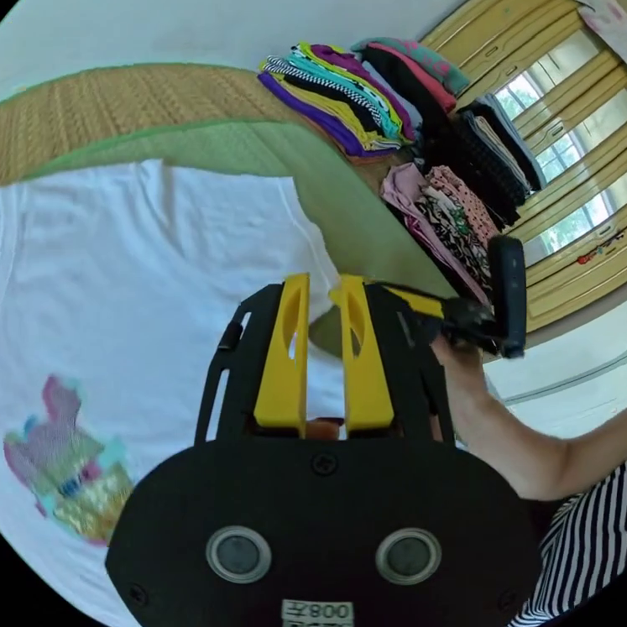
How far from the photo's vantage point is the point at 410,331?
0.087 m

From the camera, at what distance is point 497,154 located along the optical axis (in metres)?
0.501

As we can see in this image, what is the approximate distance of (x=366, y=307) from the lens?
98 millimetres

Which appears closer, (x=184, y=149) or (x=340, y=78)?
(x=184, y=149)

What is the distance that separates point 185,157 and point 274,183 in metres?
0.127

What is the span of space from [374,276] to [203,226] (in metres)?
0.249

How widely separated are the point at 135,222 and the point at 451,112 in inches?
38.36

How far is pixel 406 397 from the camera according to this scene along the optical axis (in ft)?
0.223

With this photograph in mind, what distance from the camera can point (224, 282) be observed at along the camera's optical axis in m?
0.210

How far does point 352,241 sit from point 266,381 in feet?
1.033

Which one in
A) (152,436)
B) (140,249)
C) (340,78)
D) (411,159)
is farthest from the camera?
(411,159)

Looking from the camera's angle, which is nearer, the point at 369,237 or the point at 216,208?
the point at 216,208

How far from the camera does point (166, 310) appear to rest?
175 millimetres

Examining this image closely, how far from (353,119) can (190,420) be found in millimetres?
563

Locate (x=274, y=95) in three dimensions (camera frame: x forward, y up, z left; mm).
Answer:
(410, 521, 105)

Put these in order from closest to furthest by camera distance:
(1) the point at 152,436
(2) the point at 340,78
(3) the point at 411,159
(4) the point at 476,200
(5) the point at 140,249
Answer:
(1) the point at 152,436 → (5) the point at 140,249 → (2) the point at 340,78 → (4) the point at 476,200 → (3) the point at 411,159

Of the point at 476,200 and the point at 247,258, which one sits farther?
the point at 476,200

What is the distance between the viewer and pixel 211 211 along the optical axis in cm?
23.0

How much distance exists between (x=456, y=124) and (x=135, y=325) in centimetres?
96.1

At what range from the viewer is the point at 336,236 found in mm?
333

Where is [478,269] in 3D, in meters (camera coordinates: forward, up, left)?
(0.450, 0.092, -0.377)

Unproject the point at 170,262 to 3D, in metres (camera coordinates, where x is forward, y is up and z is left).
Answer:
(0.188, 0.043, 0.130)

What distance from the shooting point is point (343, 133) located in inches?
16.11
